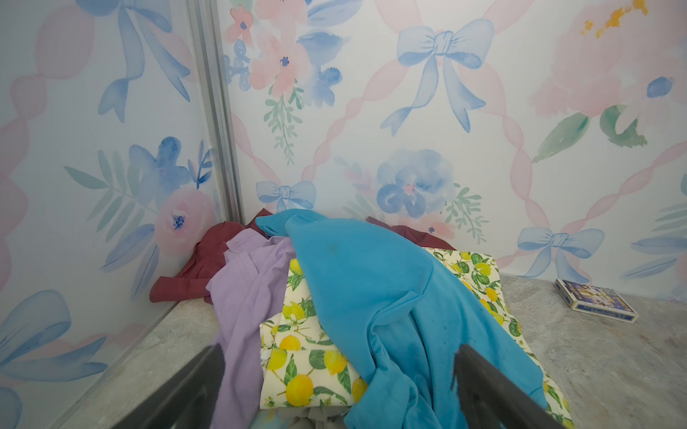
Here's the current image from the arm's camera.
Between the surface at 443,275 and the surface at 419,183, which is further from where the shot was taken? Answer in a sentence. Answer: From the camera's viewpoint, the farther of the surface at 419,183 and the surface at 443,275 is the surface at 419,183.
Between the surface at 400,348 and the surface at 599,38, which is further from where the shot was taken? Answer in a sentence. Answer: From the camera's viewpoint, the farther of the surface at 599,38 and the surface at 400,348 is the surface at 599,38.
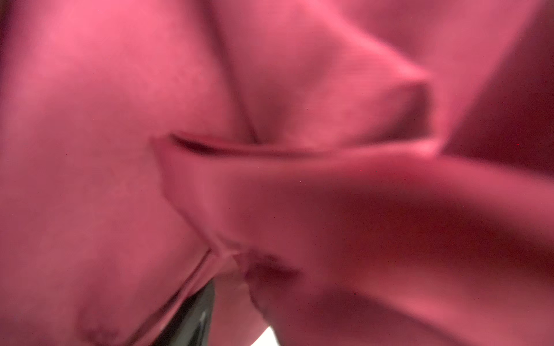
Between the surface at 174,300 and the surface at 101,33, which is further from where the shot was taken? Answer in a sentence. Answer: From the camera's viewpoint, the farther of the surface at 101,33 and the surface at 174,300 is the surface at 174,300.
